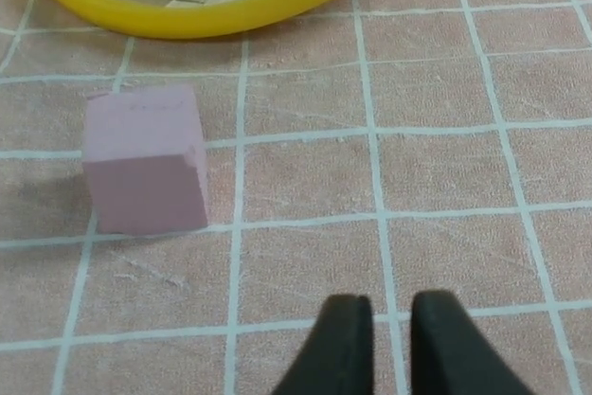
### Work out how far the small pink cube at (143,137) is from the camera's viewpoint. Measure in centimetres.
Its depth is about 26.5cm.

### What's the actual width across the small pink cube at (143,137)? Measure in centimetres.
About 3.6cm.

